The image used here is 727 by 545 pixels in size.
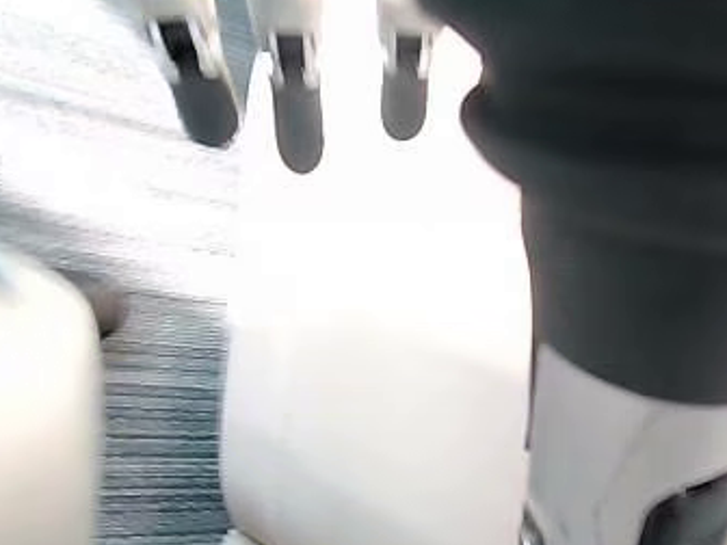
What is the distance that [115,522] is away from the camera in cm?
54.3

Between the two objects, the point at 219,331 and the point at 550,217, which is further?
the point at 219,331

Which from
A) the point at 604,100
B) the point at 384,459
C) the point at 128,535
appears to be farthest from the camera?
the point at 128,535

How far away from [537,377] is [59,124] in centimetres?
56.0

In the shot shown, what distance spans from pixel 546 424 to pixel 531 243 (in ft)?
0.095

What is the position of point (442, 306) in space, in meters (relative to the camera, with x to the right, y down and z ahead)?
(0.036, 0.015, 0.292)

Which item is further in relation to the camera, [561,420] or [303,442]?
[303,442]

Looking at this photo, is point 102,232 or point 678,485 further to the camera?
point 102,232

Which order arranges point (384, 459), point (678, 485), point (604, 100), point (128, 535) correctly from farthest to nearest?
1. point (128, 535)
2. point (384, 459)
3. point (678, 485)
4. point (604, 100)

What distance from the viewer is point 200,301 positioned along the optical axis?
59.8 centimetres

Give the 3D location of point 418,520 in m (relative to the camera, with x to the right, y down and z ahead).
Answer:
(0.024, 0.106, 0.274)

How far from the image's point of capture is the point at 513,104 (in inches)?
2.47

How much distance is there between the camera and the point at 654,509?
88 mm

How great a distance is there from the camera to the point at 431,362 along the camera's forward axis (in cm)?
28.7

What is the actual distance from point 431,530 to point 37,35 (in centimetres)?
50.4

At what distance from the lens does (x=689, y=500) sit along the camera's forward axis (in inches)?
3.35

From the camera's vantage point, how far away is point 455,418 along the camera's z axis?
0.274 metres

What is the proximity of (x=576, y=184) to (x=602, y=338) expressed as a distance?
0.058 ft

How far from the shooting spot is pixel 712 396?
67 millimetres

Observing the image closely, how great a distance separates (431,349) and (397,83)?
0.152 metres

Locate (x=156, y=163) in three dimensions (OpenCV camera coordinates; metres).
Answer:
(-0.184, -0.097, 0.590)

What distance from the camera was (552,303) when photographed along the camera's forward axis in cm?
7.1

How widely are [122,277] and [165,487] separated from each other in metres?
0.186
